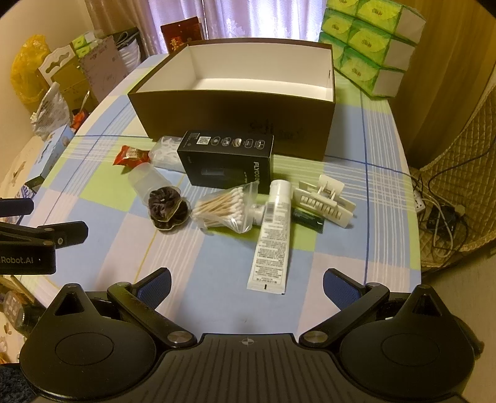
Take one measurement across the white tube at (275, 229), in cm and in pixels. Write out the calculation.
True span ≈ 13.9 cm
Endpoints: (265, 291), (283, 180)
Span in the image = √((283 − 265)² + (291 − 180)²) = 112 px
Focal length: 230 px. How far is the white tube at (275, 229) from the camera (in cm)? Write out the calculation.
Depth = focal length × true span / span in the image = 230 × 13.9 / 112 = 28.5 cm
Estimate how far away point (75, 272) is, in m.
0.296
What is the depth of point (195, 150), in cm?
29.1
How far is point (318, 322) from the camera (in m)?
0.243
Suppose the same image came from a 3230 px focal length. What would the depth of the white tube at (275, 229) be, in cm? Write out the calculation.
Depth = focal length × true span / span in the image = 3230 × 13.9 / 112 = 400.9 cm
